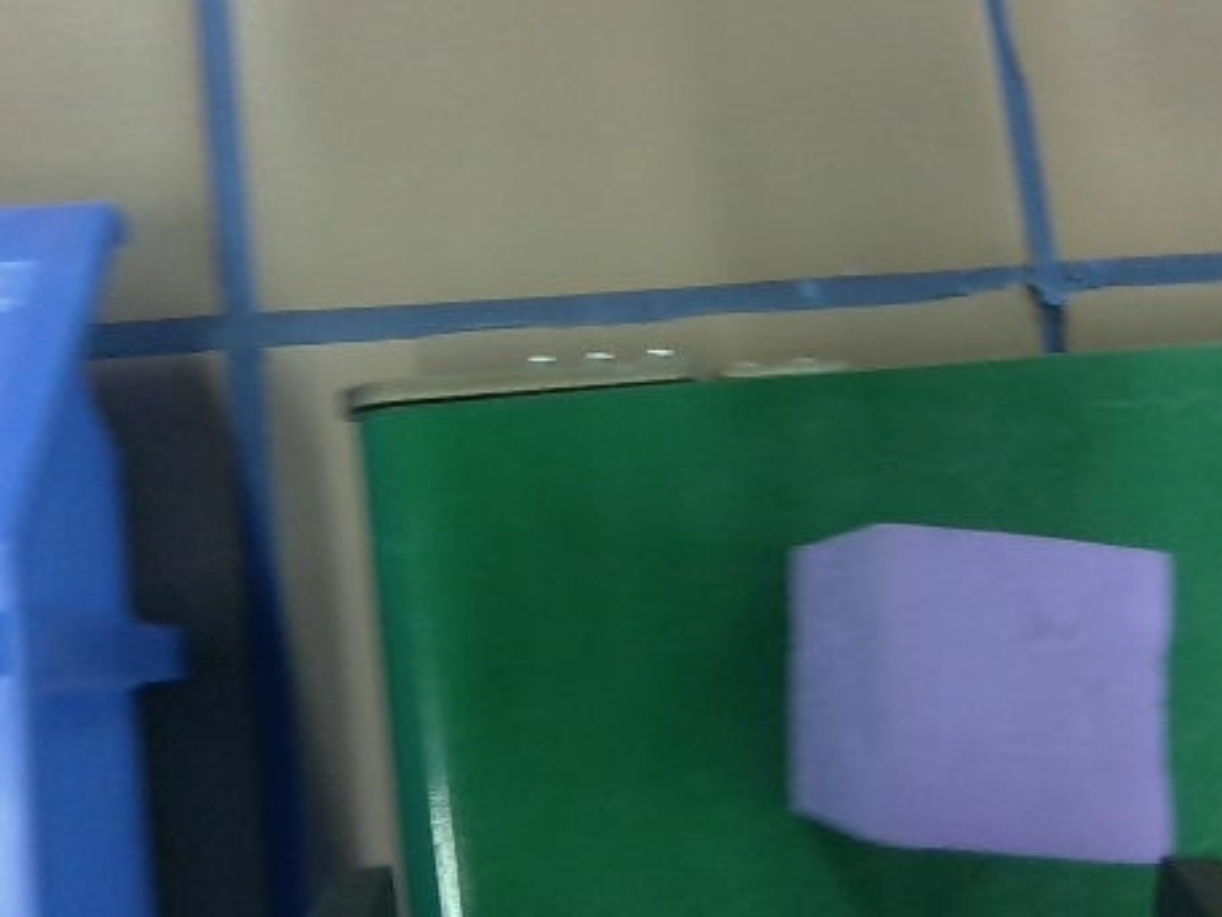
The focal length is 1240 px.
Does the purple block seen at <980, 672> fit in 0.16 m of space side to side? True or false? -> True
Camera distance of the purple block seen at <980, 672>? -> Its depth is about 26.0 cm.
